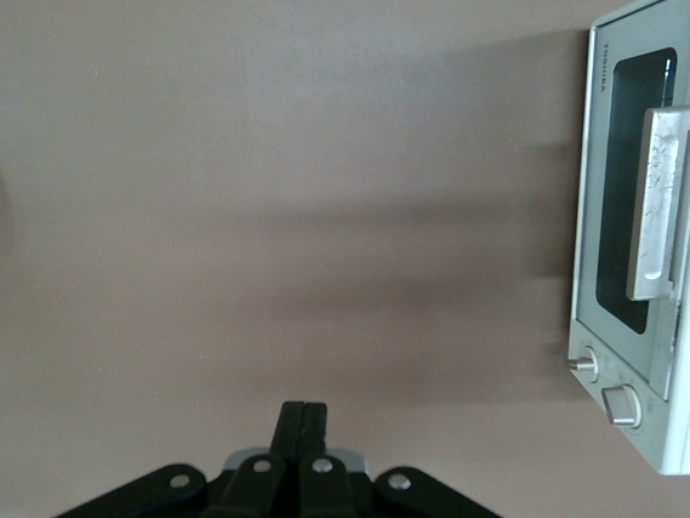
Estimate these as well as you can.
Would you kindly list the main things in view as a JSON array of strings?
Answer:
["microwave", "door handle", "control knobs", "black gripper", "plain surface"]
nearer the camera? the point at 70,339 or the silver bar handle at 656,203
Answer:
Between the point at 70,339 and the silver bar handle at 656,203, the lens is nearest to the silver bar handle at 656,203.
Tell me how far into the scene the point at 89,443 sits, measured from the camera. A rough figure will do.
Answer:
The distance between the lens and the point at 89,443 is 61 cm.
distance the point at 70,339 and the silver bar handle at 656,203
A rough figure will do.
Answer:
distance from the point at 70,339 to the silver bar handle at 656,203 is roughly 62 cm
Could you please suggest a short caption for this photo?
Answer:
Robot gripper near a Toshiba microwave
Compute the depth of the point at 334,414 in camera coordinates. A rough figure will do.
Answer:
The camera sees the point at 334,414 at a depth of 59 cm.
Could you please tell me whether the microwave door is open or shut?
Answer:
Shut
